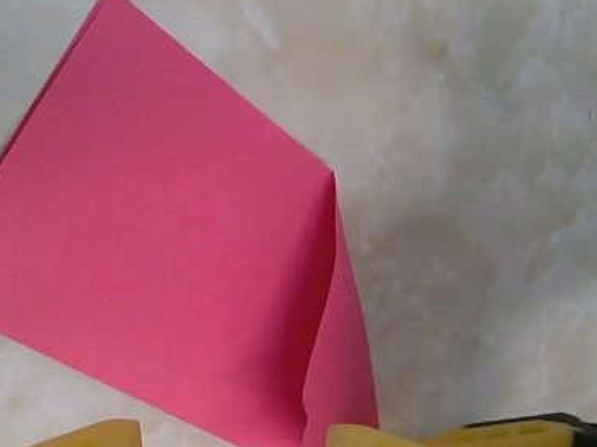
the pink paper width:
9.5 cm
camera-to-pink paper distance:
18.5 cm
